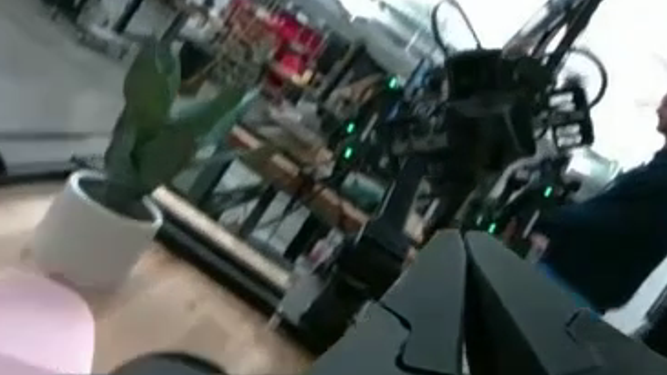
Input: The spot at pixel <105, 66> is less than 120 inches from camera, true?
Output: no
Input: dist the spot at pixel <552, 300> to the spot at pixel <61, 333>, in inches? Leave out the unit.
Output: 14.1
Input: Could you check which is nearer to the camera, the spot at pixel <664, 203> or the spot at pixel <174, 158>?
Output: spot at pixel <174, 158>
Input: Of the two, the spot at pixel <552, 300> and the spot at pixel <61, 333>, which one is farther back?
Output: spot at pixel <61, 333>
